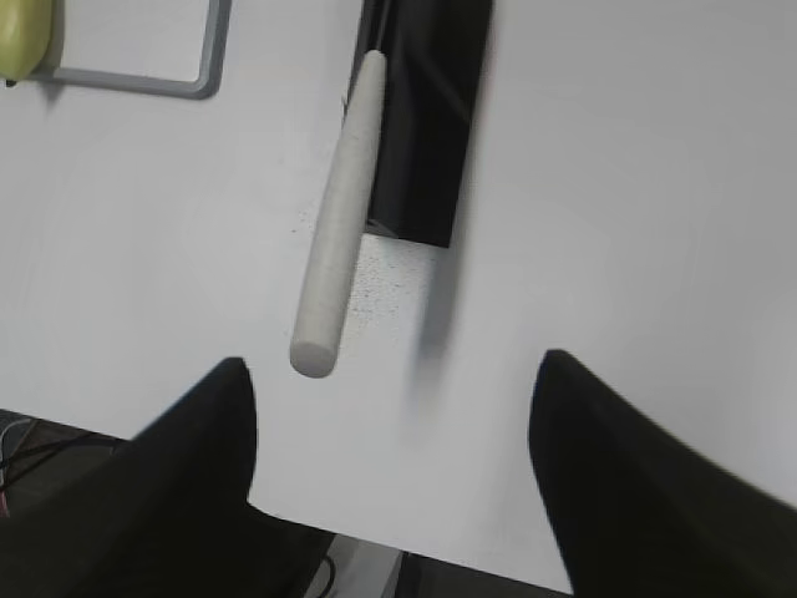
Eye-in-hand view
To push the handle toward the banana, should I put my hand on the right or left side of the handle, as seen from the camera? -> right
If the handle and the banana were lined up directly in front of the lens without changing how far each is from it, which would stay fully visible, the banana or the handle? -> the handle
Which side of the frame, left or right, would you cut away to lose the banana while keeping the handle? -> left
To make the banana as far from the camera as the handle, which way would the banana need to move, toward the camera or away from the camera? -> toward the camera
